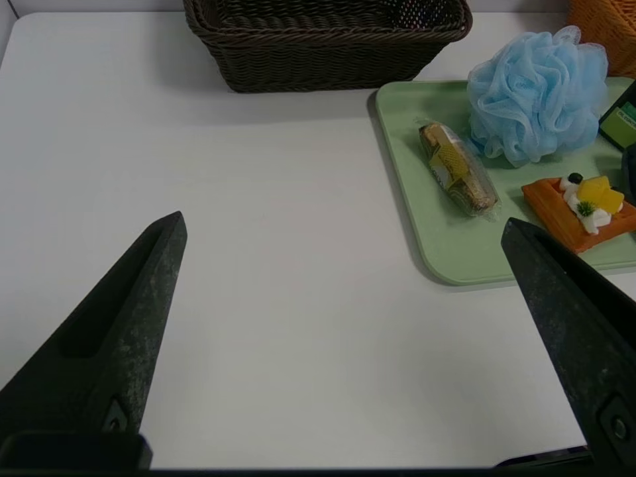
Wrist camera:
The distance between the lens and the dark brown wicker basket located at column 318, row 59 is 45.7 centimetres.
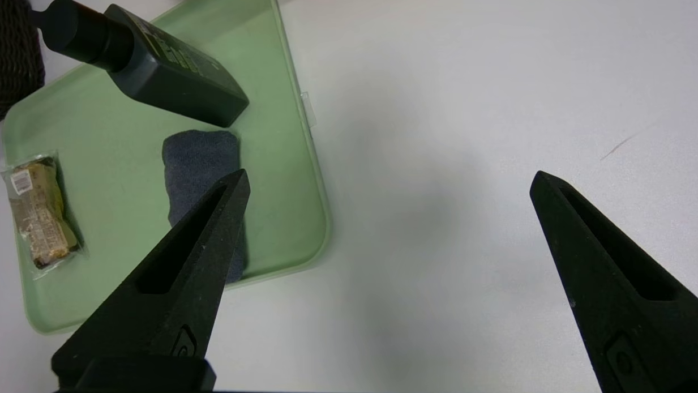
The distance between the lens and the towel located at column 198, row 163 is 28.9 centimetres.
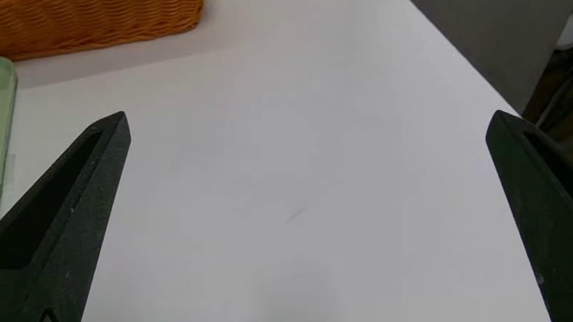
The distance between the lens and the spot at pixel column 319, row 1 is 49.6 centimetres.
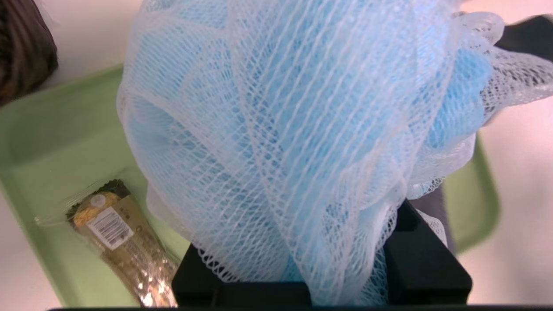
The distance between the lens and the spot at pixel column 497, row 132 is 28.9 centimetres.
